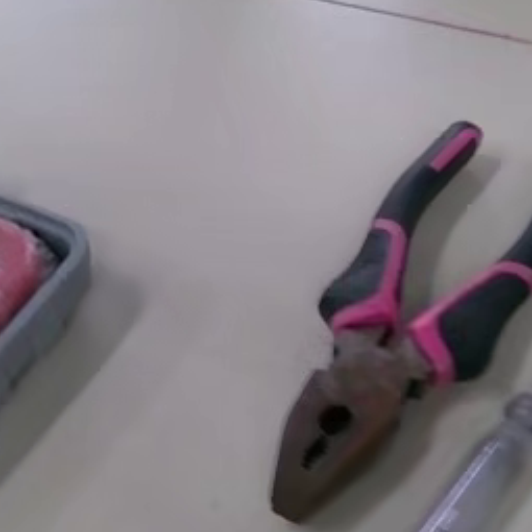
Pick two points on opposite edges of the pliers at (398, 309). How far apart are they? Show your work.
Physical size ≈ 4.7 cm
Endpoints: (345, 272), (484, 368)
Size in pixels = √((484 - 345)² + (368 - 272)²) = 169 px
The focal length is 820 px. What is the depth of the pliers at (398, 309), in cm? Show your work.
Depth = focal length × physical size / size in pixels = 820 × 4.7 / 169 = 22.8 cm
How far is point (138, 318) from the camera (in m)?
0.25
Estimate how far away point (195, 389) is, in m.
0.23
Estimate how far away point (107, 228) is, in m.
0.28
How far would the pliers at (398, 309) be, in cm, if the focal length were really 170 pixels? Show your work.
Depth = focal length × physical size / size in pixels = 170 × 4.7 / 169 = 4.7 cm
